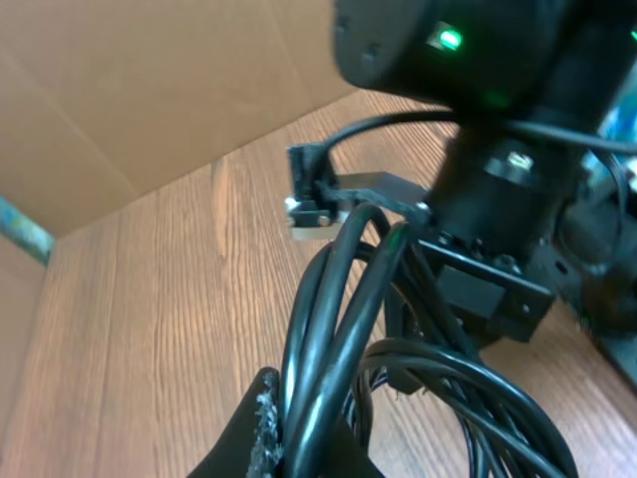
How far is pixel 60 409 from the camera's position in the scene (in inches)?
23.29

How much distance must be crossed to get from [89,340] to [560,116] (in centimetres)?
69.3

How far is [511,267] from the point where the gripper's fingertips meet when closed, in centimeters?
12.7

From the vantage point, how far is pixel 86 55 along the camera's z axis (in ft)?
2.123

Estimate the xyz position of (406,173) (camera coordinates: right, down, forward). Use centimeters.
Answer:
(12.7, -9.5, 63.2)

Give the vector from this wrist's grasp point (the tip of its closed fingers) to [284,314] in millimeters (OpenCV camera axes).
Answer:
(-39, 63, 462)

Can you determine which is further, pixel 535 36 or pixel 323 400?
pixel 535 36

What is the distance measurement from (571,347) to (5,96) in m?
0.843

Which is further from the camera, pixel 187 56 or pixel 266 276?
pixel 187 56

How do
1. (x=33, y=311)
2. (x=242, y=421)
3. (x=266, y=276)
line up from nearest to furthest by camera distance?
1. (x=242, y=421)
2. (x=266, y=276)
3. (x=33, y=311)

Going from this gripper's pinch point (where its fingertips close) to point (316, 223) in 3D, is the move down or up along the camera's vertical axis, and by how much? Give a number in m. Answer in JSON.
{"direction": "up", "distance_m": 0.042}

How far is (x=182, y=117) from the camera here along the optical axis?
2.473 ft

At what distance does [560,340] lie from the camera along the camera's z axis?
1.403ft

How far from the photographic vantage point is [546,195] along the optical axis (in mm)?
185

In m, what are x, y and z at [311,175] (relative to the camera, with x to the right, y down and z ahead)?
(-0.004, -0.032, 0.217)

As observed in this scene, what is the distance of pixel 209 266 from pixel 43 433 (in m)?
0.324

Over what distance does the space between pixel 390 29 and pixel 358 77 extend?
0.063 feet

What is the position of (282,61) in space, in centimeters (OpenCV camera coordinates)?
(-6.2, -30.0, 72.6)

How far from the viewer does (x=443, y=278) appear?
185 mm

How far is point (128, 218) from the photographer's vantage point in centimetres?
81.8

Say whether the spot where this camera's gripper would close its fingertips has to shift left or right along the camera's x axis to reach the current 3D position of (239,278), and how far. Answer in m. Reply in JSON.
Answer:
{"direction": "left", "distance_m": 0.110}

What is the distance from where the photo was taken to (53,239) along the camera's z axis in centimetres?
86.8

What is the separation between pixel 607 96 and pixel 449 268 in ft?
0.298

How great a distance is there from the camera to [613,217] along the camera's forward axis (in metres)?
0.312

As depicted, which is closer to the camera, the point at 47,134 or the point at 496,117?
the point at 496,117

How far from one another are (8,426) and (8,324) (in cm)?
16.4

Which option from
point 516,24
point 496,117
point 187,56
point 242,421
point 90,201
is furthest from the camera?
point 90,201
